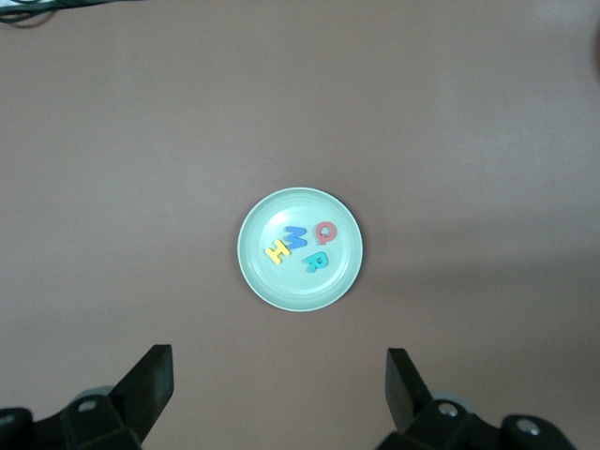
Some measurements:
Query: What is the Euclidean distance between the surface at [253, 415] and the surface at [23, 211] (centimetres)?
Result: 53.0
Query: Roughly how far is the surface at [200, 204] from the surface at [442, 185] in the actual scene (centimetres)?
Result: 40.2
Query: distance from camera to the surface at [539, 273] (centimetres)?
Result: 59.5
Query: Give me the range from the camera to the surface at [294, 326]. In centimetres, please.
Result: 61.4
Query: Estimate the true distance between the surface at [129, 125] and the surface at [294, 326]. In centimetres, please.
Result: 43.7
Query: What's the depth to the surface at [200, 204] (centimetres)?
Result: 60.8
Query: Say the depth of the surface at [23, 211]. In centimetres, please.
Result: 61.9
